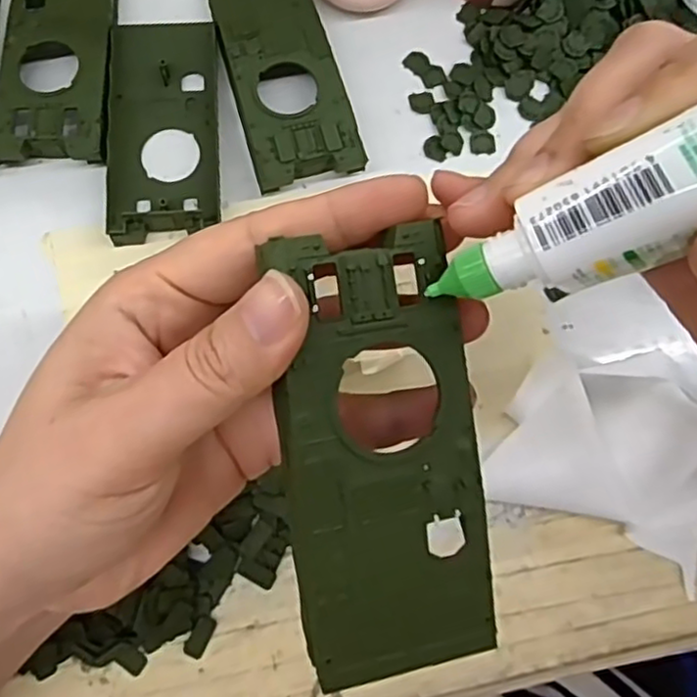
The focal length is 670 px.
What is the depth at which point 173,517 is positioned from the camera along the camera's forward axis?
0.636 ft

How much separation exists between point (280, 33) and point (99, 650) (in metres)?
0.251

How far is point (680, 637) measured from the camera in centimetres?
28.7

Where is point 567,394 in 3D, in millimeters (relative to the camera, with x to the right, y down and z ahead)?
(81, 14, 278)

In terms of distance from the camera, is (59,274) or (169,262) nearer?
(169,262)

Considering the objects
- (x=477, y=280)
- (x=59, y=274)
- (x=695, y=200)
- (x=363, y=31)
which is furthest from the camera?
(x=363, y=31)

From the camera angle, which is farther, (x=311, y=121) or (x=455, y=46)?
(x=455, y=46)

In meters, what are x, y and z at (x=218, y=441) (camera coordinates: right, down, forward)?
(-0.038, 0.025, 0.196)

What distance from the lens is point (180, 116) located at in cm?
27.8

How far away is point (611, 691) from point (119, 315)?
0.363 metres

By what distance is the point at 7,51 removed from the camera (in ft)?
0.833

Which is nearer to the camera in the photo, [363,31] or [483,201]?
[483,201]

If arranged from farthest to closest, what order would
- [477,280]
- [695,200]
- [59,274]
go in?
[59,274]
[477,280]
[695,200]

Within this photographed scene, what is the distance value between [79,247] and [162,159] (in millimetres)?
52

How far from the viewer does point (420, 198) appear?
170 mm

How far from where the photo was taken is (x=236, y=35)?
271mm

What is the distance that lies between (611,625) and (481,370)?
0.323ft

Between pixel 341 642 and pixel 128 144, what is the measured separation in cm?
20.7

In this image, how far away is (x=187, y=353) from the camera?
0.151 m

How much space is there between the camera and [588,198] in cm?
13.5

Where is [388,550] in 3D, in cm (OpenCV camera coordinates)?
(0.8, 4.5, 17.2)

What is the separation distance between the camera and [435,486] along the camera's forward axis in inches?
6.81

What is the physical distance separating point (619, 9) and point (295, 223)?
234 mm
